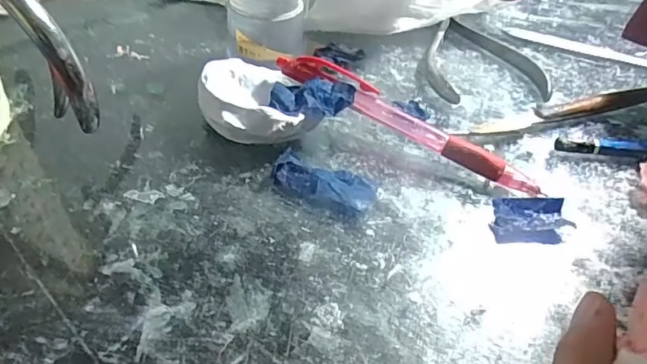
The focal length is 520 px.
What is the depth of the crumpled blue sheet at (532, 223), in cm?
22.0
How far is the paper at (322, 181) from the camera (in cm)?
22.7
